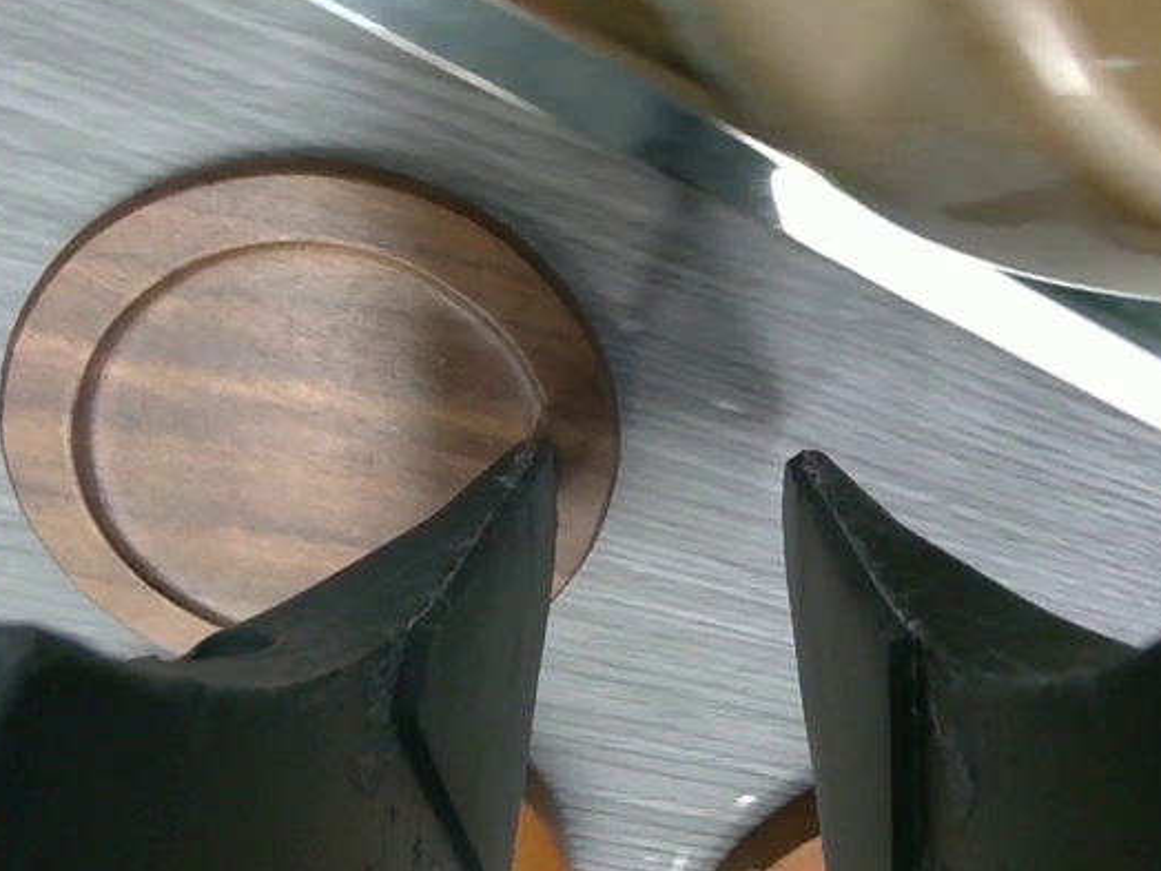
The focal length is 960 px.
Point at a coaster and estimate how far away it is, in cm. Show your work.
Position in the image: (302, 337)
Endpoints: (2, 441), (598, 350)
Size in pixels = √((598 − 2)² + (441 − 350)²) = 603 px
Physical size ≈ 8.8 cm
Distance = focal length × physical size ÷ size in pixels = 960 × 8.8 ÷ 603 = 14.0 cm
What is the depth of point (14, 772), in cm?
3.5
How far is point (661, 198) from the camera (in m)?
0.144
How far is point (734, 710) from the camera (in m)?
0.186
